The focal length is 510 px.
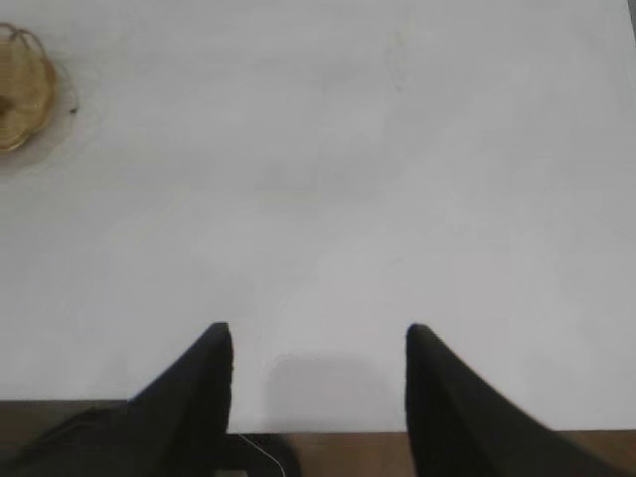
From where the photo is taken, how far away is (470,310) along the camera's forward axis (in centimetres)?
38.1

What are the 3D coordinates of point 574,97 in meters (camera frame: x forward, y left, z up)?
(0.436, -0.215, 0.110)

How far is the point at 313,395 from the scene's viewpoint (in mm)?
362

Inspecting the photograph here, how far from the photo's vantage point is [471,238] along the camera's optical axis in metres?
0.399

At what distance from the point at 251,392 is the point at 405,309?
0.126 meters

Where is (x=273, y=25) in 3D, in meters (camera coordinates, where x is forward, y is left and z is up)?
(0.453, 0.042, 0.179)

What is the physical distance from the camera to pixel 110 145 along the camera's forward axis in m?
0.418

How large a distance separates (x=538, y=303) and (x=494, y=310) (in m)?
0.033

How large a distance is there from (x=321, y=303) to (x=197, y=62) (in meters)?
0.234

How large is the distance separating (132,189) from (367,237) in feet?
0.623

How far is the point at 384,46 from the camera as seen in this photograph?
0.449 meters

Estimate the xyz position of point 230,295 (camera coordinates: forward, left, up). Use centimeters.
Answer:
(38.3, 6.9, -5.1)

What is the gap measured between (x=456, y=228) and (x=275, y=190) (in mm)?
146

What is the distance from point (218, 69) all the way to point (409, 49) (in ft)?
0.549

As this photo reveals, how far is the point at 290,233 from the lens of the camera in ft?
1.306

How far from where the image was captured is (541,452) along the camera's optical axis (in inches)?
2.81

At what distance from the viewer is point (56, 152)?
41.5 cm

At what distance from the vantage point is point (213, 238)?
0.396m
